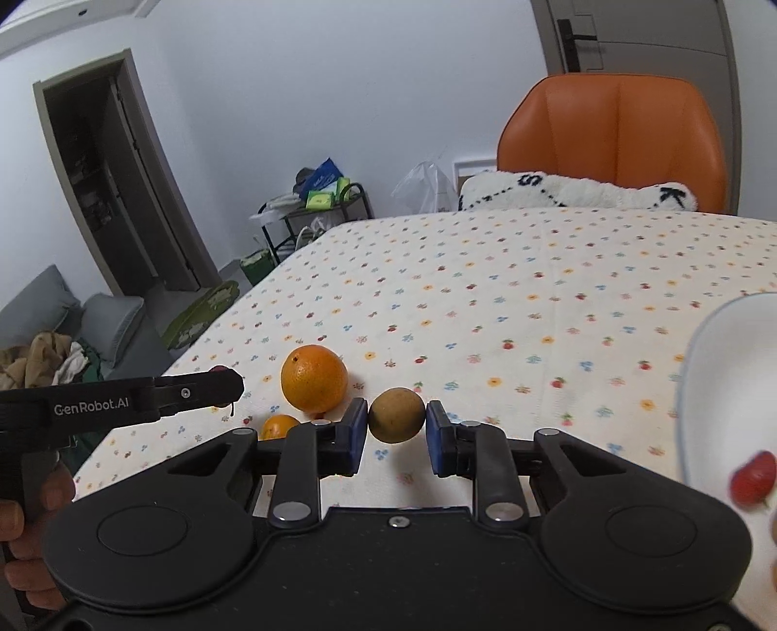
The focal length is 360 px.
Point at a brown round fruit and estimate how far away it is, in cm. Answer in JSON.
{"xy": [396, 415], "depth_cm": 13.1}
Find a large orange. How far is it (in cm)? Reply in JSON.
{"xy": [314, 376], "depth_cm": 20.1}
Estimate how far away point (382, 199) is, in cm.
182.5
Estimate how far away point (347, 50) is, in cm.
134.9
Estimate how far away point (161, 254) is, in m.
2.516
